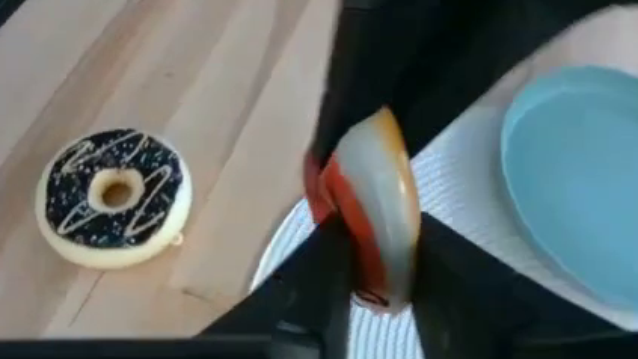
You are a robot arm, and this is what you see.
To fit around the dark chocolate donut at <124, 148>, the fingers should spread 70 millimeters.
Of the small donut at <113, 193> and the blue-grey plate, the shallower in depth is the small donut.
